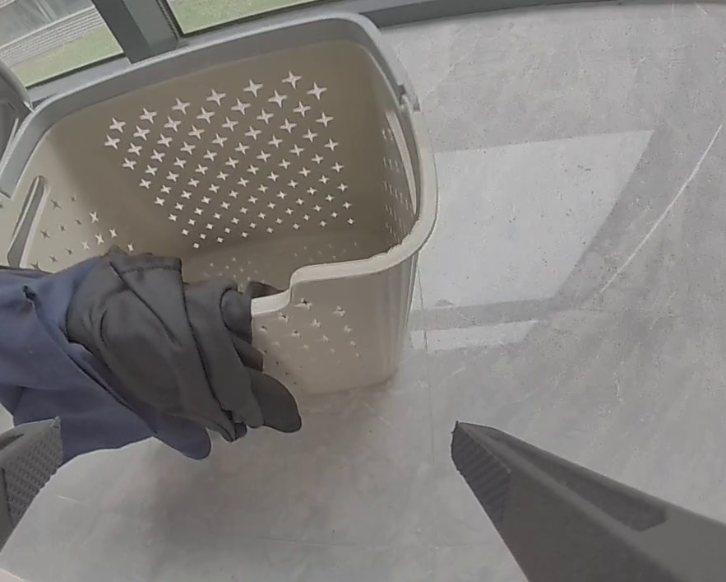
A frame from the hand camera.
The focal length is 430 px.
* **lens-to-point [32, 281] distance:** 24.9 cm
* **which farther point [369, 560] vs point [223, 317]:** point [369, 560]
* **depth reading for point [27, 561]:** 46.9 cm
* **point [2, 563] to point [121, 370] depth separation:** 19.3 cm
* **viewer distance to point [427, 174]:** 24.4 cm
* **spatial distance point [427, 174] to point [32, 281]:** 28.2 cm
